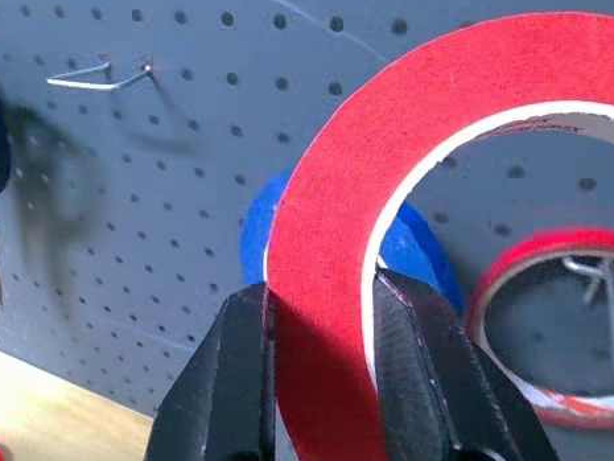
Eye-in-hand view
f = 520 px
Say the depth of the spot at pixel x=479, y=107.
~9.9 centimeters
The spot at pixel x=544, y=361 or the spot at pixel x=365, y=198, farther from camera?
The spot at pixel x=544, y=361
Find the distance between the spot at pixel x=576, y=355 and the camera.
~22.4 centimeters
